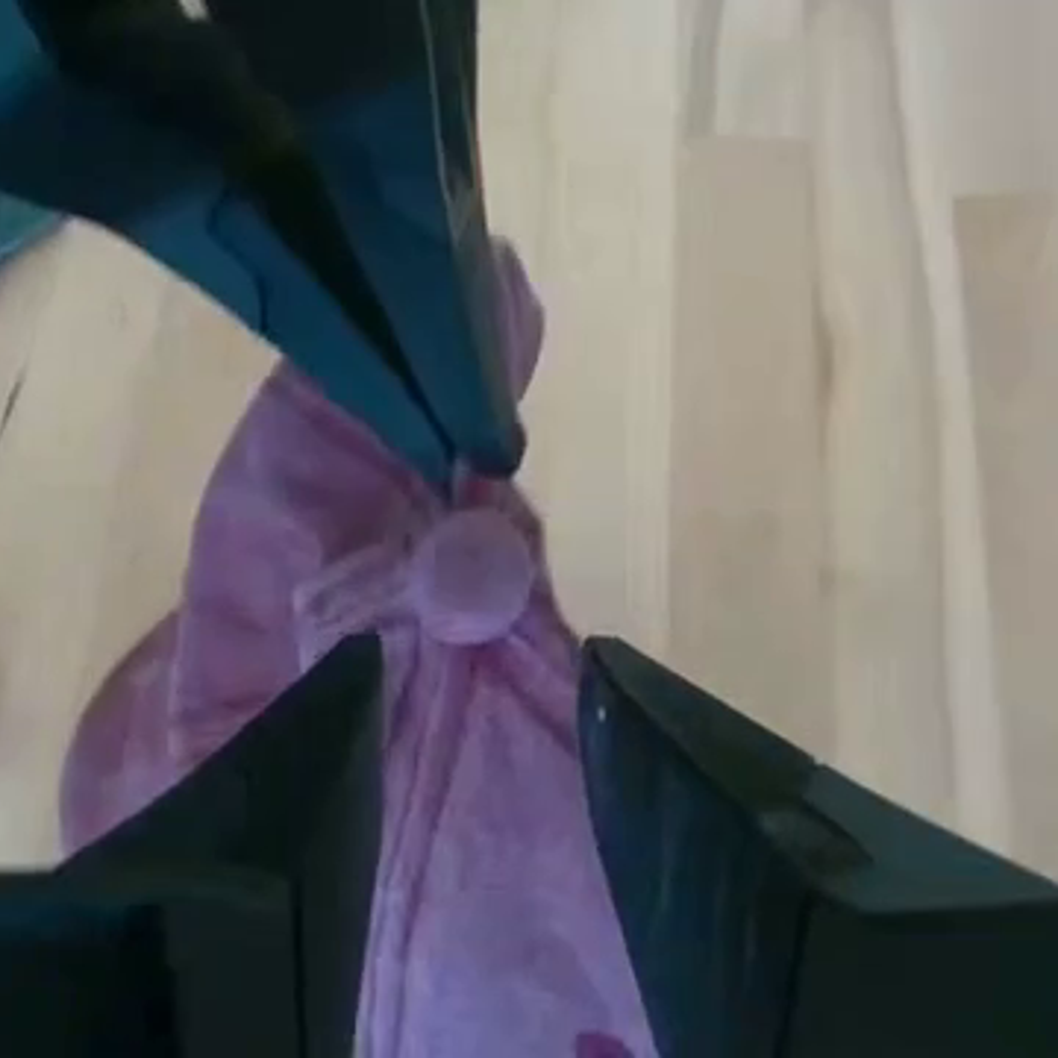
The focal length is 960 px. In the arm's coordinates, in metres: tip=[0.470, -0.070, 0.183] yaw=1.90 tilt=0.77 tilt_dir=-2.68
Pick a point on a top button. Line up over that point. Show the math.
Top button: pixel (471, 574)
Going straight down, the gripper lands at: (505, 844)
Offset right in the image ~ -0.001 m
Offset up in the image ~ 0.018 m
Image right, in the arm's axes = (cos(yaw), sin(yaw)) = (cos(1.90), sin(1.90)) = (-0.323, 0.946)
Image up, in the arm's axes = (-sin(yaw), cos(yaw)) = (-0.946, -0.323)
Move = offset right * image right + offset up * image up = -0.001 * (-0.323, 0.946) + 0.018 * (-0.946, -0.323) = (-0.017, -0.007) m
Goal = tip + move = (0.470, -0.070) + (-0.017, -0.007) = (0.453, -0.077) m
Length of the move = sqrt((-0.017)**2 + (-0.007)**2) = 0.018 m
Lined up before the move (within 0.02 m)? 0.018 < 0.02, so yes
